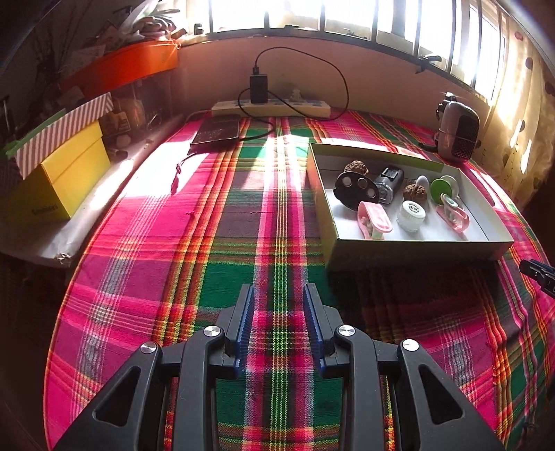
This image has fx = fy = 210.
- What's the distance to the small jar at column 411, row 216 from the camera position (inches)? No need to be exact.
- The small jar at column 411, row 216 sits about 7 inches away.
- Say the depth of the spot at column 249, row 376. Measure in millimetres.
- About 106 millimetres from the camera.
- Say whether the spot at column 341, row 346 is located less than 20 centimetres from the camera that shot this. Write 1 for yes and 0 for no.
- 1
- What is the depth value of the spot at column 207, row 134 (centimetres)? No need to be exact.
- 31 centimetres or so.
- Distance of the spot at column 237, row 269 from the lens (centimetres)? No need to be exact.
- Looks like 16 centimetres.
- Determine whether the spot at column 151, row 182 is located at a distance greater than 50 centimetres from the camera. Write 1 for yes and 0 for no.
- 0
